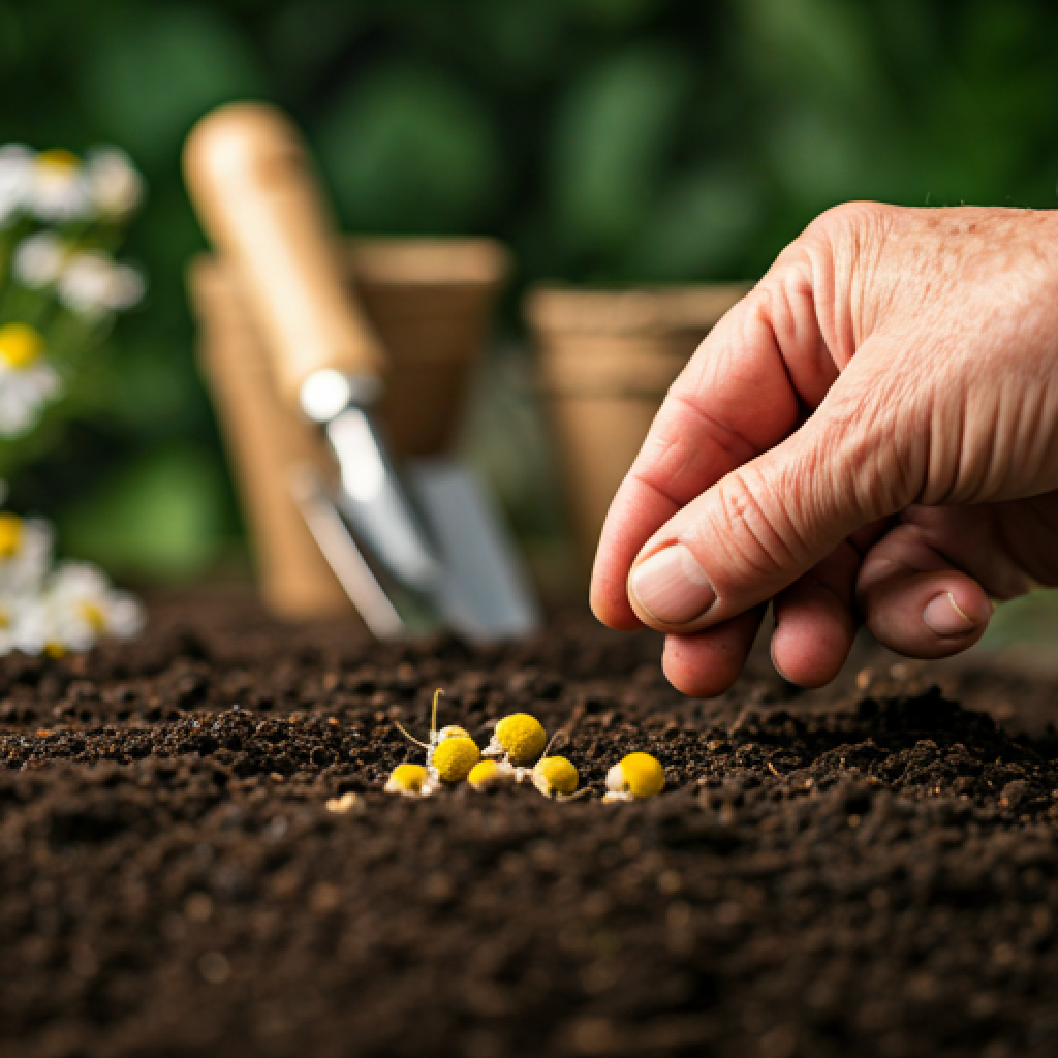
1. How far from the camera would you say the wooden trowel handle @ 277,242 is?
The depth is 687 millimeters.
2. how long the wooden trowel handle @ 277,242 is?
115 millimeters.
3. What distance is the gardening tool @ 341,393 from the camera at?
About 660 millimeters from the camera.
